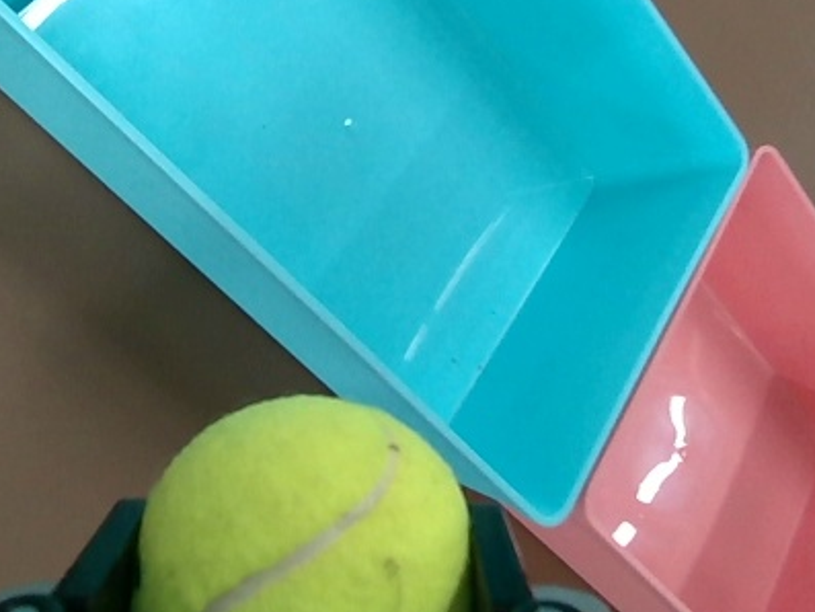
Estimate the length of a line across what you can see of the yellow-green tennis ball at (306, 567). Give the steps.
Physical size ≈ 5.6 cm
Opposite edges: (140, 567), (467, 567)
Apparent size = 467 - 140 = 327 px
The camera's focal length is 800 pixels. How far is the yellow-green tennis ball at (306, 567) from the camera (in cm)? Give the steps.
Distance = focal length * physical size / apparent size = 800 * 5.6 / 327 = 13.7 cm
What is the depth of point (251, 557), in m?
0.13
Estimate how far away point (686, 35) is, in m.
0.57
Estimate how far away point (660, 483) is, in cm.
51.8
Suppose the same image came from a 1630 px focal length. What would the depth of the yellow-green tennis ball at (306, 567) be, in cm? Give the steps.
Distance = focal length * physical size / apparent size = 1630 * 5.6 / 327 = 27.9 cm
